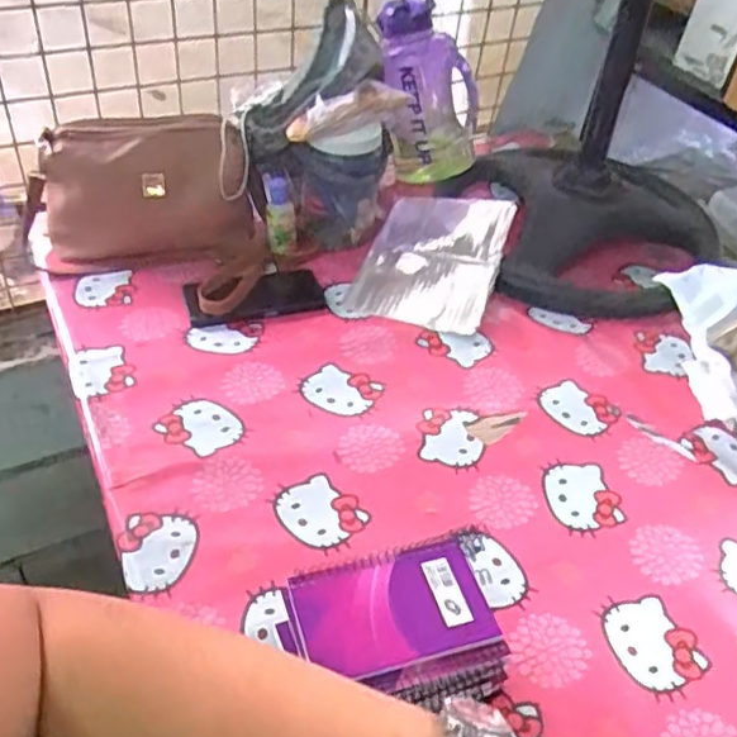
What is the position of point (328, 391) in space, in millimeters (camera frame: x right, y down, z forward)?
(-43, 25, 809)

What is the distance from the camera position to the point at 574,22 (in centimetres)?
124.9

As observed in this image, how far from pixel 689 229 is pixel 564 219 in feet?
0.550

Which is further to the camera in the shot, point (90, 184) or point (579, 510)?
point (90, 184)

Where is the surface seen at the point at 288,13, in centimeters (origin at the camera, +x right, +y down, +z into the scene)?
(-11.2, -49.4, 106.0)

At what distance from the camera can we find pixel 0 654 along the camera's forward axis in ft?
0.985

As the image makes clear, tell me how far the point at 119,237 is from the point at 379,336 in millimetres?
345

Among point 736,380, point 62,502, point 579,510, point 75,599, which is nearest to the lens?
point 75,599

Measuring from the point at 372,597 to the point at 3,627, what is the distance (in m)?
0.261

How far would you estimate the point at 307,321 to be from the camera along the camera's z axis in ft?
2.949

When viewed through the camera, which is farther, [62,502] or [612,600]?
[62,502]

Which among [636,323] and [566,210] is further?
[566,210]

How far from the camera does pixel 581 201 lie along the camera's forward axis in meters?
1.061

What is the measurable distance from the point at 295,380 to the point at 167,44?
0.515 meters

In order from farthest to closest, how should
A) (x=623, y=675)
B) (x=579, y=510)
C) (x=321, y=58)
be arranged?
(x=321, y=58)
(x=579, y=510)
(x=623, y=675)

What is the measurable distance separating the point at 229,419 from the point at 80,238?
0.339 metres

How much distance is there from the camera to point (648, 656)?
619 millimetres

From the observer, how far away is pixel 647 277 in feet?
3.336

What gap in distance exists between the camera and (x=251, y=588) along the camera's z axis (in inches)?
24.63

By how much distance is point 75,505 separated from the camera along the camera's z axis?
1.277m

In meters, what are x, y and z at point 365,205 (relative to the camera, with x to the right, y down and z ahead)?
(-0.004, -0.215, 1.001)

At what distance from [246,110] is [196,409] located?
1.390 feet

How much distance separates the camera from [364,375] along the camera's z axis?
834 mm
